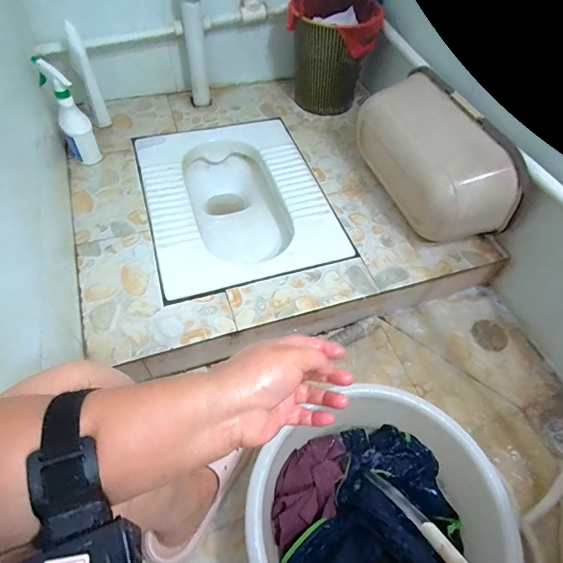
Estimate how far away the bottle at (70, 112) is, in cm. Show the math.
Endpoints: (43, 59), (88, 165)
Actual size: about 27.0 cm
Apparent size = sqrt((88 - 43)^2 + (165 - 59)^2) = 115 px
Focal length: about 390 px
Depth = focal length * actual size / apparent size = 390 * 27.0 / 115 = 91.6 cm
